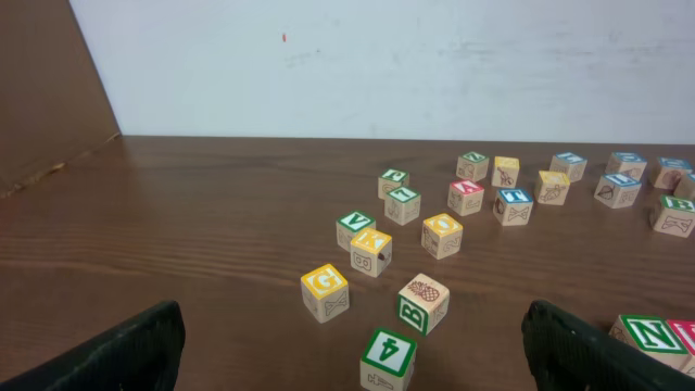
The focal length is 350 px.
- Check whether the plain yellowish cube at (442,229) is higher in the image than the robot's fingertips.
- Yes.
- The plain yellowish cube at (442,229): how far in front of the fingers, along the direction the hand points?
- The plain yellowish cube at (442,229) is 22.4 cm ahead.
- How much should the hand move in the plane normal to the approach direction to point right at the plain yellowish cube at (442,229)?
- Aligning the claw with the plain yellowish cube at (442,229) in the tool frame takes 9.0 cm to the right and 10.9 cm down.
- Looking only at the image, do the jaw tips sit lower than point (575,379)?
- No.
